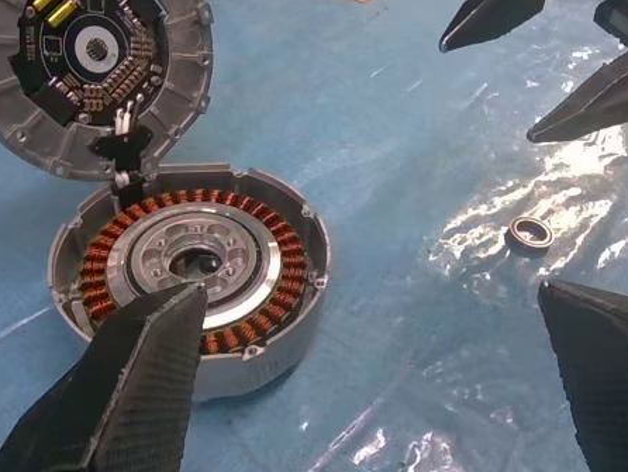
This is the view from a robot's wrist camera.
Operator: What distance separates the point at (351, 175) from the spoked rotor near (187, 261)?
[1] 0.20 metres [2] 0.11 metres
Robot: [2] 0.11 metres
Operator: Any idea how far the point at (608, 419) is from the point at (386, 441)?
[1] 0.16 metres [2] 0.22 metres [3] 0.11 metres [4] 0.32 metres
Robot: [3] 0.11 metres
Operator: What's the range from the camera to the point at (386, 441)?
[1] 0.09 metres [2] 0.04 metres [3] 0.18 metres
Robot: [3] 0.18 metres
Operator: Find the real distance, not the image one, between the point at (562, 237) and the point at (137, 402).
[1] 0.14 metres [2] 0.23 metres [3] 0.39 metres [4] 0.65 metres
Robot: [2] 0.23 metres
